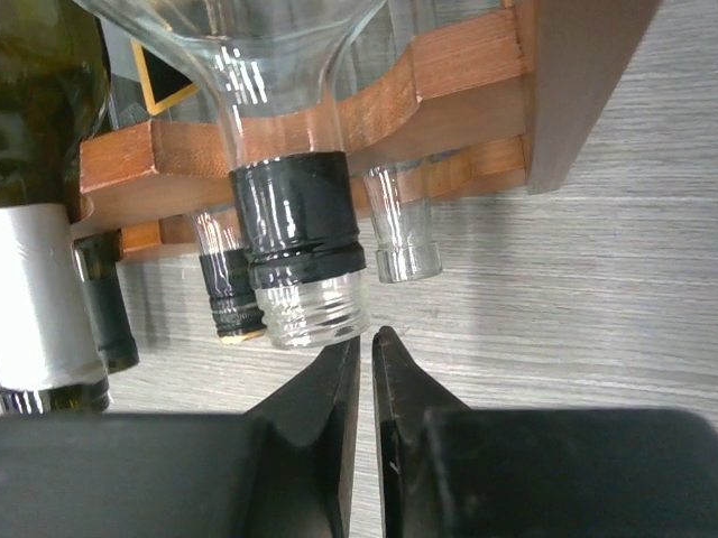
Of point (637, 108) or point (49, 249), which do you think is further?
point (637, 108)

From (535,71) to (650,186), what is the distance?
17.4 cm

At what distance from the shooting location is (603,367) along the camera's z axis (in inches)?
9.07

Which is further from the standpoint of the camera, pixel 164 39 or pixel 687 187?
pixel 687 187

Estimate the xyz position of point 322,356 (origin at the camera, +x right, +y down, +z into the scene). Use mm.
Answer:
(-8, 20, 113)

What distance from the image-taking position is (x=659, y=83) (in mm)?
219

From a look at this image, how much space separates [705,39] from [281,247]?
0.22 m

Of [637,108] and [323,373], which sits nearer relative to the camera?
[323,373]

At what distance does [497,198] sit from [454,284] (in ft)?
0.16

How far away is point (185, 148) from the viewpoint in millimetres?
133

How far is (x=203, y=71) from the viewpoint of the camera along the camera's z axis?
4.63 inches

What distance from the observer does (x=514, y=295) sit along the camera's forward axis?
9.56 inches

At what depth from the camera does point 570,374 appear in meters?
0.23

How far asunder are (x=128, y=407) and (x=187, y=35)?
283 mm

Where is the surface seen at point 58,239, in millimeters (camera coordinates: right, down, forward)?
(-93, -9, 152)

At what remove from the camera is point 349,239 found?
0.12 metres

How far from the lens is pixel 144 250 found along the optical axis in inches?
10.66
